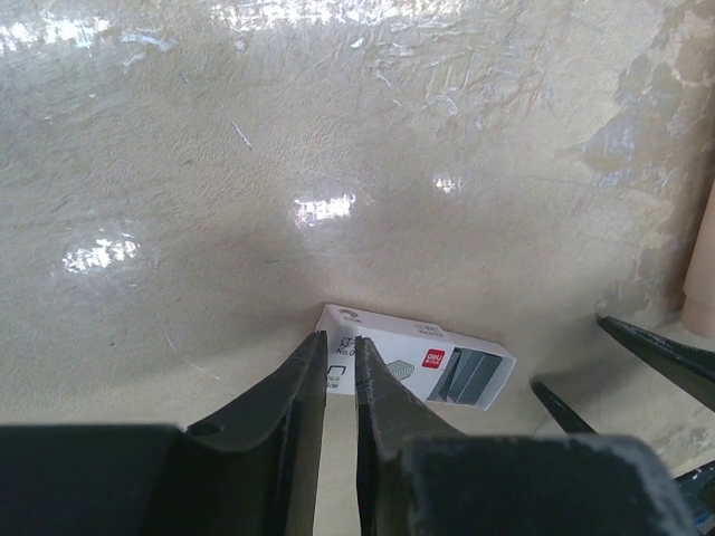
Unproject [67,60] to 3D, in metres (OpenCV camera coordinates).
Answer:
(-0.079, -0.056, 0.114)

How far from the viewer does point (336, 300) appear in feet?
0.556

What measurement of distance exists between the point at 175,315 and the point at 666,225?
0.227 m

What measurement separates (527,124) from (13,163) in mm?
168

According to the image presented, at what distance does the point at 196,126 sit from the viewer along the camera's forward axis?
130mm

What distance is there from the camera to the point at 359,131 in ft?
0.480

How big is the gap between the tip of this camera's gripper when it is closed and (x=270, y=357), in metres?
0.037

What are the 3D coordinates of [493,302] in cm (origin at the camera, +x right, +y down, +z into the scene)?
(5.8, 1.4, 19.6)

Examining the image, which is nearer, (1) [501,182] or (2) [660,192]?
(1) [501,182]

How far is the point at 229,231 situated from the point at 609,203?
0.165 meters

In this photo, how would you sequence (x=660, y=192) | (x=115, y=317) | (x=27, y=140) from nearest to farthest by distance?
(x=27, y=140)
(x=115, y=317)
(x=660, y=192)

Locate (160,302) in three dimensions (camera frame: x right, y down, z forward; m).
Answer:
(-0.069, 0.010, 0.147)

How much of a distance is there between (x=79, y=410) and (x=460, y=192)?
0.526ft

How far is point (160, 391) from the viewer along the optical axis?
0.160m

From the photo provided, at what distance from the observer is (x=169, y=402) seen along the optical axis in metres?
0.163

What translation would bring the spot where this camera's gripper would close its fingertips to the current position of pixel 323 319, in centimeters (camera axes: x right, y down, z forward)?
(-0.8, -0.6, 1.8)

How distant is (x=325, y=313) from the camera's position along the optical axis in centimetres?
16.5

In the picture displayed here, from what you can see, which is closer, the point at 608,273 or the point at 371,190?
the point at 371,190

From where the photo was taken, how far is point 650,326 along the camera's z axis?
0.795 feet

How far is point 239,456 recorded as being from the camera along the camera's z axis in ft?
0.135

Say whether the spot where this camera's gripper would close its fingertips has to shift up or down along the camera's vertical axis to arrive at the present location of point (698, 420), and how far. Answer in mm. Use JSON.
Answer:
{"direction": "down", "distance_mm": 81}

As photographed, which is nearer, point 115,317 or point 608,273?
point 115,317

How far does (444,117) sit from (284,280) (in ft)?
0.268

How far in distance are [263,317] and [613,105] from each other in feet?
0.537

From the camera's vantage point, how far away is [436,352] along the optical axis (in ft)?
0.568

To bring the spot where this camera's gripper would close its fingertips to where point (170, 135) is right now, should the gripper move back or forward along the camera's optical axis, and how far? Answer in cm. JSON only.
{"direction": "back", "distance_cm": 2.0}

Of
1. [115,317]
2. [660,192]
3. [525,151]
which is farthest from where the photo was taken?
[660,192]
